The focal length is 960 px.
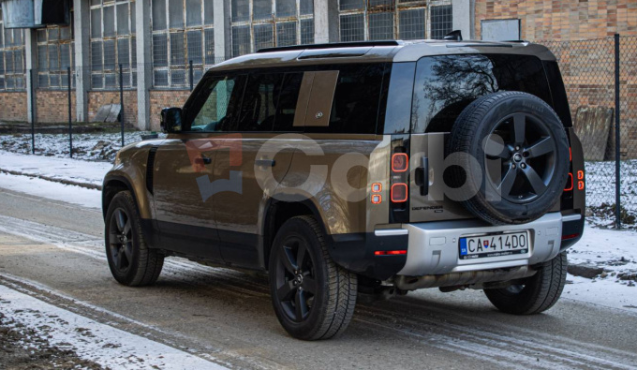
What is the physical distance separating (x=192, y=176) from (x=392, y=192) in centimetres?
221

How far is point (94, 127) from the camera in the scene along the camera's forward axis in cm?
3538

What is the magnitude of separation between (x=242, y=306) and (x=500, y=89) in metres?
2.78

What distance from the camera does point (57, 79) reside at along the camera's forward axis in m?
42.6

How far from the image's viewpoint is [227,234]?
736 cm

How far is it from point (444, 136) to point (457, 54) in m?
0.62

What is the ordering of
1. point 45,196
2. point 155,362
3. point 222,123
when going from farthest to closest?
point 45,196 → point 222,123 → point 155,362

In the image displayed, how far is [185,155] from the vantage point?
7.87 metres

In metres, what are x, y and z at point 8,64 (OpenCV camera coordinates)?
(-15.15, -5.92, 47.17)

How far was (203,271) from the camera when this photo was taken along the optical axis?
31.5 ft

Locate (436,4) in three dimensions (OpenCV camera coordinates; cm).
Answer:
(287, -442, 2323)

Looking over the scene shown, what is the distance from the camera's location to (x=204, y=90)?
26.5 ft

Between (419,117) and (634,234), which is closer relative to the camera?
(419,117)

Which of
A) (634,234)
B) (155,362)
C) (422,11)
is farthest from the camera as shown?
(422,11)

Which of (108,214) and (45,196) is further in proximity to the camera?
(45,196)

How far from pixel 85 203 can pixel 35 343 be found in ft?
31.0

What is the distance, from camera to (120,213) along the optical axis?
8.71m

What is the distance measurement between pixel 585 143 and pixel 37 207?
10.7m

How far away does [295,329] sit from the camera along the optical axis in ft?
21.8

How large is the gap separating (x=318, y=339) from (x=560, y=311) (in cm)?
217

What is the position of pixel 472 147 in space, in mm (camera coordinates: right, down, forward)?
(985, -239, 6085)

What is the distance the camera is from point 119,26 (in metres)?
37.9
